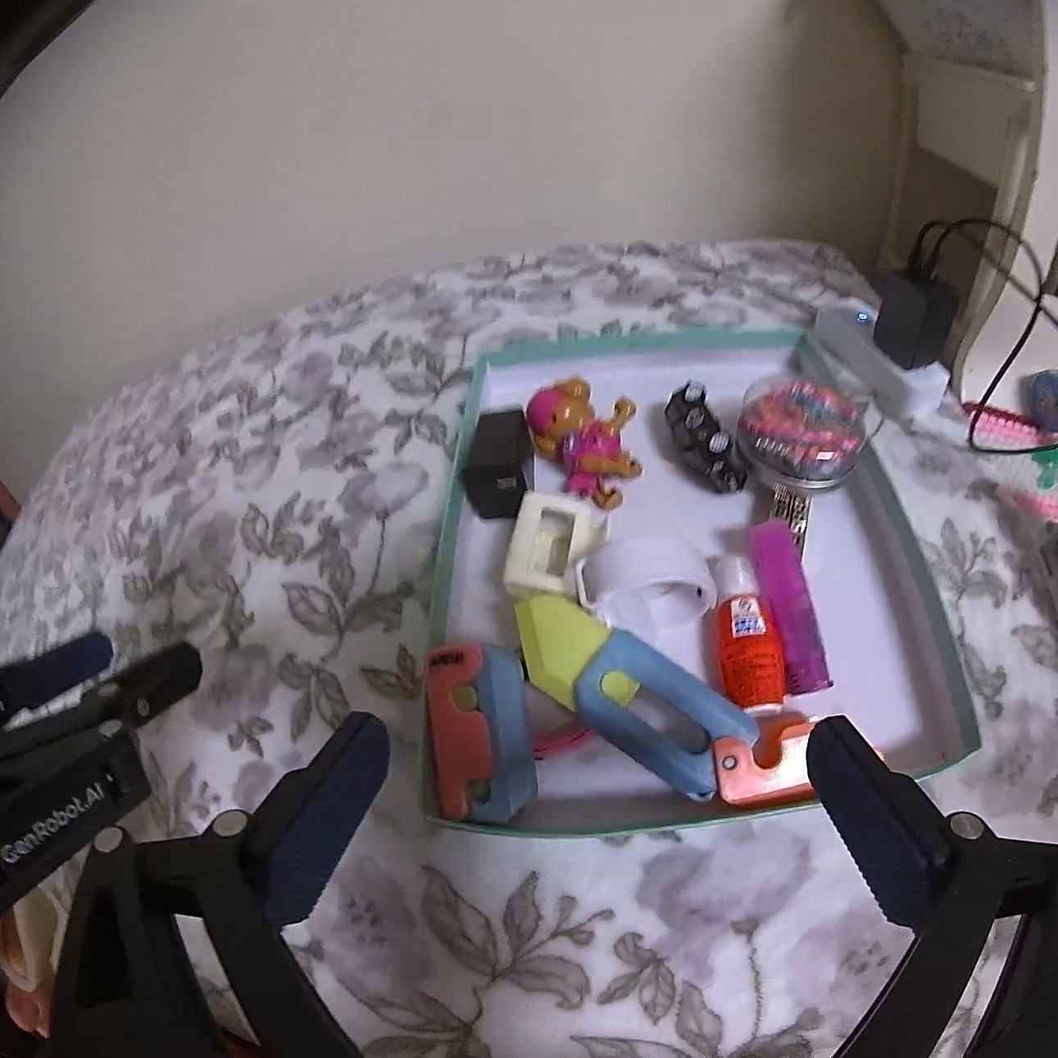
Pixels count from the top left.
**Distance from the teal-rimmed white tray located at x=925, y=580 to the orange bottle located at x=746, y=647? Report lengths in cm. Tell me briefly.**
Roughly 9.8 cm in a straight line.

**Give me the direct distance from the black cube located at x=493, y=475 to the black charger located at x=910, y=318. Report lengths in cm. Tell me briefly.**
Just about 28.2 cm.

**Kindly provide the distance between the cream block located at x=547, y=548 and the pink toy dog located at x=579, y=438. Report lengths in cm. Tell me briefly.**
About 6.9 cm.

**how long the black cube in real life
Report lengths in cm. Answer in a sentence.**
It measures roughly 6.1 cm.

